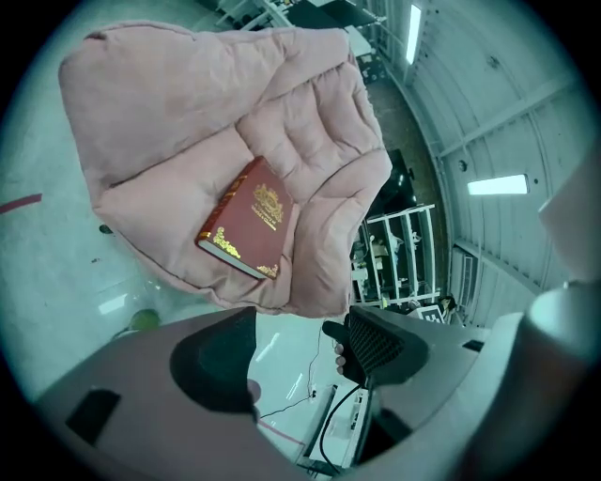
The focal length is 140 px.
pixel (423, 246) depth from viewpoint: 2610 mm
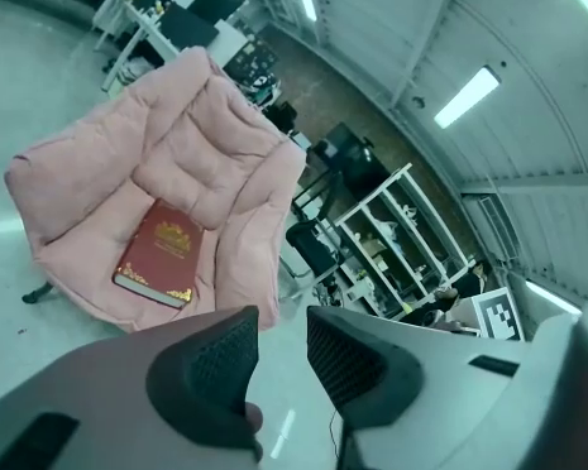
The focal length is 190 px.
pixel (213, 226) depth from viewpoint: 644 mm
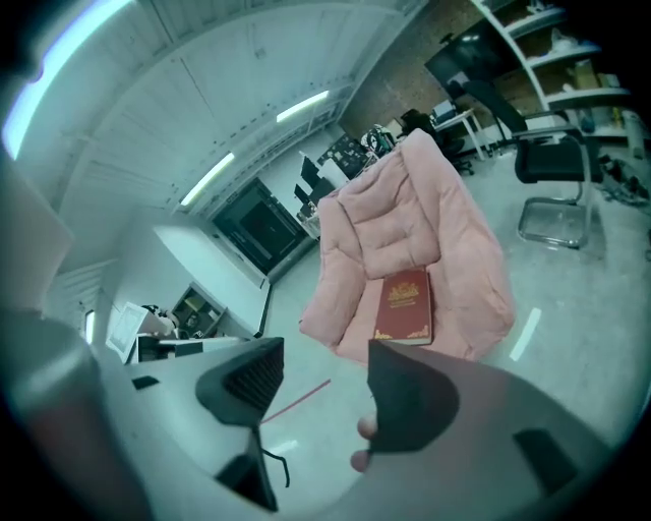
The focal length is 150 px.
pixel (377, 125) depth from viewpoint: 1387 mm
